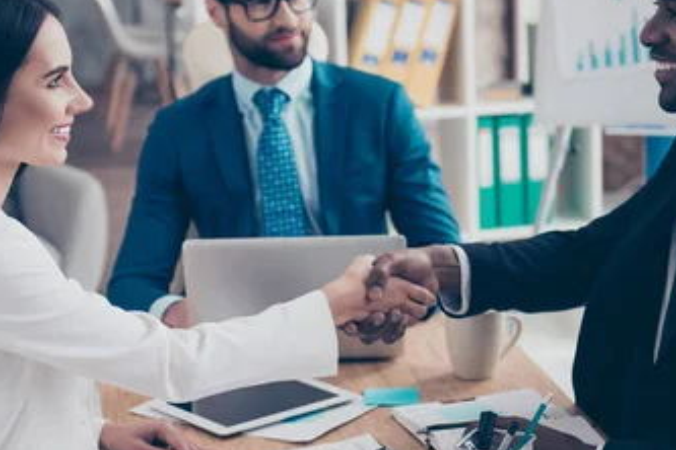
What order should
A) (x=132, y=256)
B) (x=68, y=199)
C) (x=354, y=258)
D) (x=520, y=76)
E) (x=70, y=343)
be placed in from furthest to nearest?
(x=520, y=76)
(x=68, y=199)
(x=132, y=256)
(x=354, y=258)
(x=70, y=343)

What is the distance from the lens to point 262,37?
9.13 ft

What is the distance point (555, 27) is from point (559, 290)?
5.12 feet

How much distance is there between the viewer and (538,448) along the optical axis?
1.67 metres

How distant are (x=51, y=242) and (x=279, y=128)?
1769 mm

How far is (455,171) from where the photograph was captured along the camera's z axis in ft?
16.5

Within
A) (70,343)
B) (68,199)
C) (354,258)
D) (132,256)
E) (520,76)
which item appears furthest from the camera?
(520,76)

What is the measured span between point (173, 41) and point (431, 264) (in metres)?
5.59

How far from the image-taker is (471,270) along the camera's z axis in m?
2.12

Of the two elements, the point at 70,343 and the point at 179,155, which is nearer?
the point at 70,343

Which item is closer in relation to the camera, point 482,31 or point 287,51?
point 287,51

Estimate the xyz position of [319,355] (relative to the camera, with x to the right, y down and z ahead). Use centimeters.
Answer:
(-2, 17, 181)

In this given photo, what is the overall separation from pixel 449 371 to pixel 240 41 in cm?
99

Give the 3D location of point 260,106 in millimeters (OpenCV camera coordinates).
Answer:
(-152, -235, 2811)

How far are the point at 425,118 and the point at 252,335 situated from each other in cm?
316

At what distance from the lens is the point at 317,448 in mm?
1771

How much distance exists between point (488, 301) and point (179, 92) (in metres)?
4.64

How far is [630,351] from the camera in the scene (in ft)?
6.38

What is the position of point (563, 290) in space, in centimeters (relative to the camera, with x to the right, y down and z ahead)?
(35, 10, 219)

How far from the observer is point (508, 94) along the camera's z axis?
4.92 metres

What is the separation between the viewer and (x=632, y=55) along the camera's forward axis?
138 inches

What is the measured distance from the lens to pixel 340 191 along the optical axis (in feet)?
9.17

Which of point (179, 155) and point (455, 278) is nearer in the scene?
point (455, 278)
